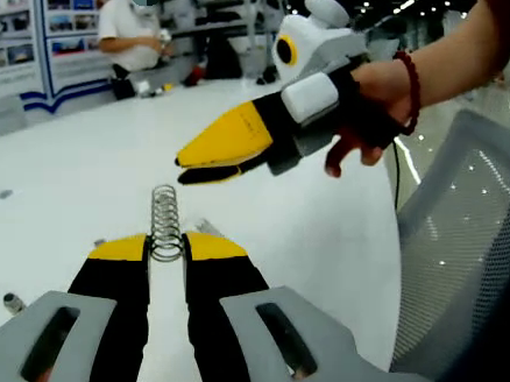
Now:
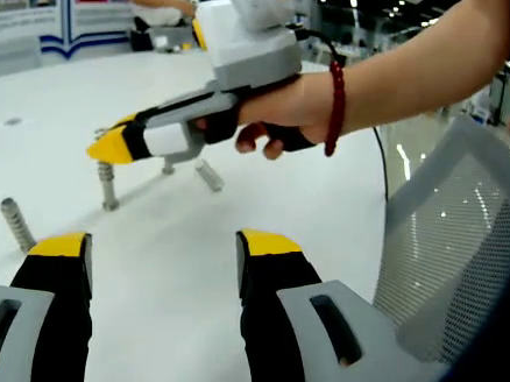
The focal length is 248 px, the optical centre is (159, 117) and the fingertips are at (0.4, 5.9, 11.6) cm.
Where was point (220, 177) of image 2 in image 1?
[217, 230]
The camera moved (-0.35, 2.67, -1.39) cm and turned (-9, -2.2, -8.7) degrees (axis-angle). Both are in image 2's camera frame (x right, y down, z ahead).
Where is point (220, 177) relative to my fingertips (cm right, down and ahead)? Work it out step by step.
Same point in image 1: (217, 230)
Lens distortion: too large to triangulate
Depth by eye ~ 29.4 cm
Right of the camera ~ 7.5 cm
Down from the camera ~ 7.4 cm
From the fingertips = (right, down, depth) - fingertips = (7.5, 7.4, 29.4) - (0.4, 5.9, 11.6) = (7.1, 1.5, 17.8) cm
Between the fingers? no
